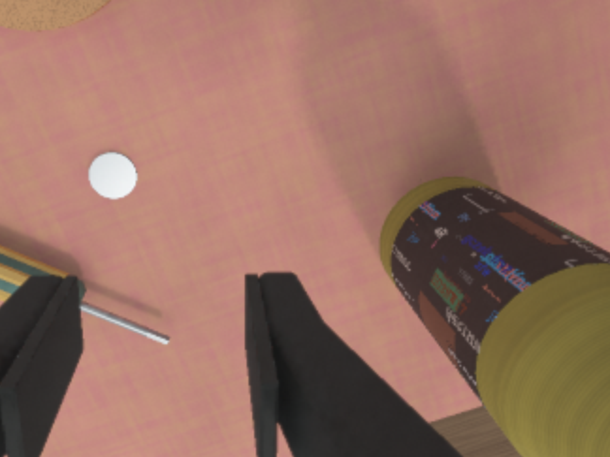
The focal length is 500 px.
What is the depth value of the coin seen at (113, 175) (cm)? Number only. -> 20
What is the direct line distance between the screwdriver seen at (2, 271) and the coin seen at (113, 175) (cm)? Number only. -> 6
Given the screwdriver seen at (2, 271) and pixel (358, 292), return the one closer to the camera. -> screwdriver seen at (2, 271)
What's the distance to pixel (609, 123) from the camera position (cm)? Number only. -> 23
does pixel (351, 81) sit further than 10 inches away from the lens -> Nope.
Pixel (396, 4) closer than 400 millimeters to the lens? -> Yep.
